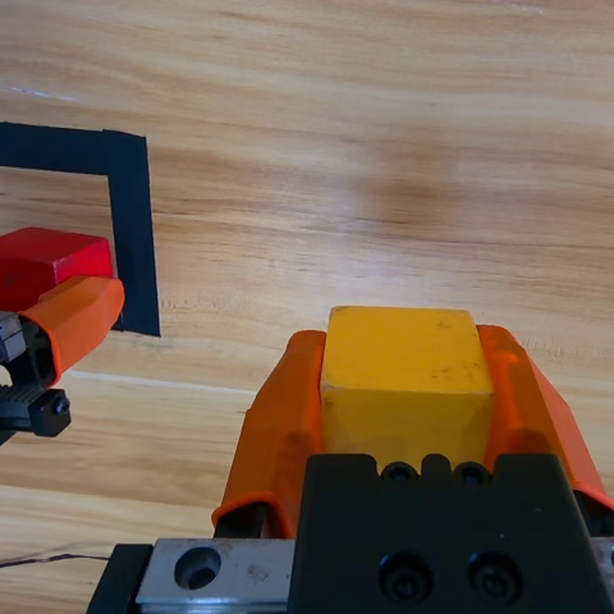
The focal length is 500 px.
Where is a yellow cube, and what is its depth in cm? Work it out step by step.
Position in the image: (406, 376)
Edges: (321, 388), (491, 388)
Size in pixels = 491 - 321 = 170 px
True size ≈ 4.0 cm
Distance = focal length × true size / size in pixels = 500 × 4.0 / 170 = 11.8 cm
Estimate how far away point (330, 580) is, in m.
0.064
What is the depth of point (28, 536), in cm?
33.4
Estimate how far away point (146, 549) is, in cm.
7.9
